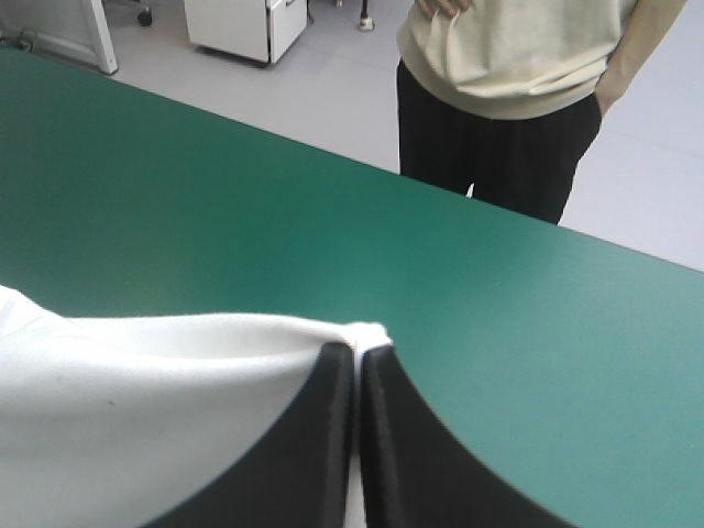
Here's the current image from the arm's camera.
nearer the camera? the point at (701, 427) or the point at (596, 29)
point at (701, 427)
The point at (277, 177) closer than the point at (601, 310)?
No
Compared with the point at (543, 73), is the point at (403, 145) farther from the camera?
Yes
